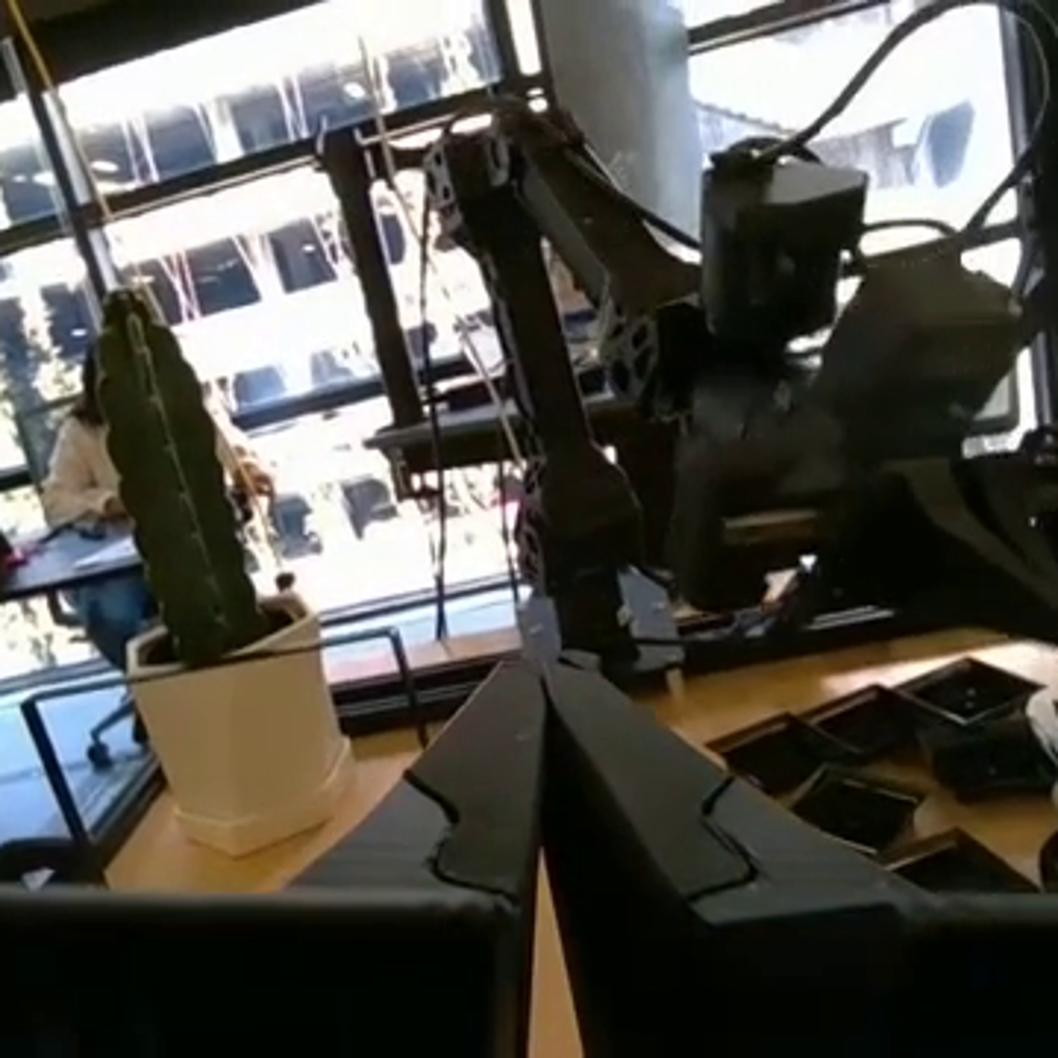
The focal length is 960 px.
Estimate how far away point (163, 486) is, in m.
0.596
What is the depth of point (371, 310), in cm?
130.1
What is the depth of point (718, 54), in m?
2.775
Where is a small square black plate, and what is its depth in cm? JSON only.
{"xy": [859, 806], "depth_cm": 50.9}
